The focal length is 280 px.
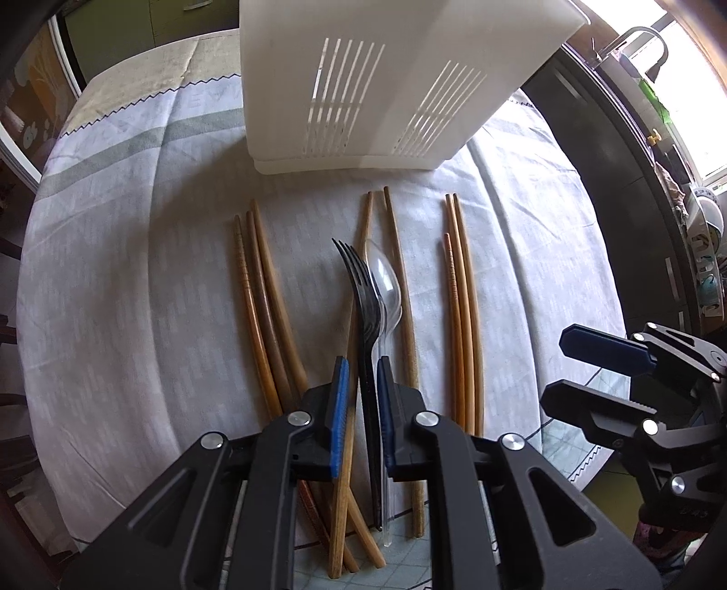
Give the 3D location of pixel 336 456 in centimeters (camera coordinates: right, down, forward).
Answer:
(-0.7, 4.4, 6.9)

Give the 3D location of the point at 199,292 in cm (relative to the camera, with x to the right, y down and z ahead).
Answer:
(-8.2, -0.3, 12.5)

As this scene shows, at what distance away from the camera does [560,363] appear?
17.1cm

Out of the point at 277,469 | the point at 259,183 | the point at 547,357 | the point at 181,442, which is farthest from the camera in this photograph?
the point at 547,357

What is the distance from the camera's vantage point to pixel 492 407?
15.0cm

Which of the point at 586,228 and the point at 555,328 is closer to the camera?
the point at 555,328

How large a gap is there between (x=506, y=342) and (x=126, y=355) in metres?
0.224

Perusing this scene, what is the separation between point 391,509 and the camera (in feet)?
0.406

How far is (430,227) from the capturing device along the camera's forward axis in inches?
6.54

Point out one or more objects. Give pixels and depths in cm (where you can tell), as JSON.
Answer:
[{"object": "clear plastic spoon", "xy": [386, 282]}, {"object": "dark cabinet", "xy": [613, 191]}, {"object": "black plastic fork", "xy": [363, 299], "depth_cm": 13.0}, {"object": "white slotted utensil holder", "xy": [363, 86]}]

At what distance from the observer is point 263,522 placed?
4.2 centimetres

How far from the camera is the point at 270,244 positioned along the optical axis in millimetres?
139

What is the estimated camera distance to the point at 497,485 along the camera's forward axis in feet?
0.182

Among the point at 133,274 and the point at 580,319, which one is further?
the point at 580,319

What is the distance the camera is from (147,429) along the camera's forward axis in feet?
0.334

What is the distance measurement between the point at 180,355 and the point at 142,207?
94mm

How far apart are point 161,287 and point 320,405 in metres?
0.106
